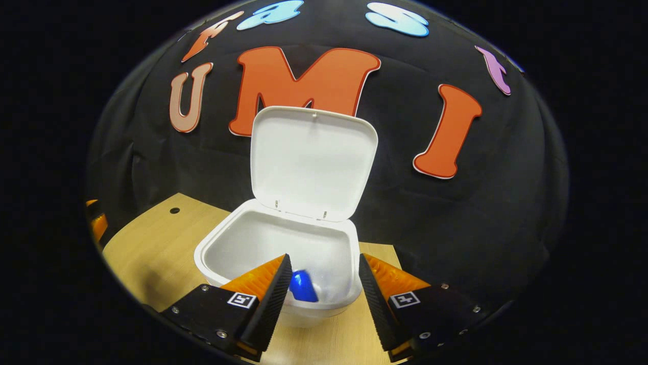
Can you tell how far the spot at (x=367, y=100) is from the camera? Answer in centimetres. Round it. approx. 29 centimetres
Kindly provide the distance between the spot at (x=415, y=244) and the spot at (x=323, y=213). Answer in centimetres. Round it. approx. 48 centimetres
Need to know if the spot at (x=415, y=244) is further from the camera than the spot at (x=323, y=213). (Y/N) Y
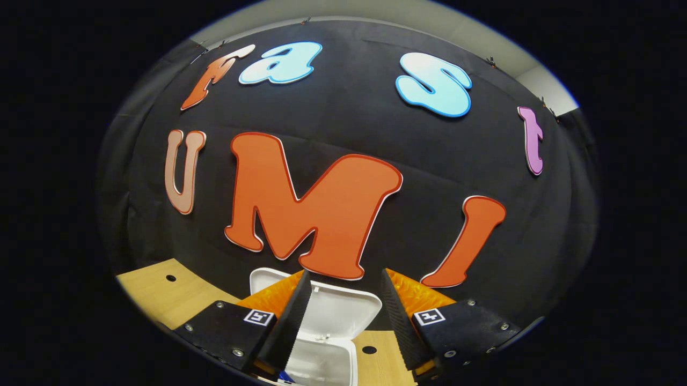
Can you tell how far the spot at (x=267, y=304) is from the camera? Answer in centimetres. Round it. approx. 8 centimetres
Kindly provide the distance between the spot at (x=378, y=217) and the spot at (x=453, y=185). Answer in centimetres. Round it. approx. 16 centimetres
Need to know if the spot at (x=357, y=276) is further from the camera than the spot at (x=440, y=146). (Y/N) Y
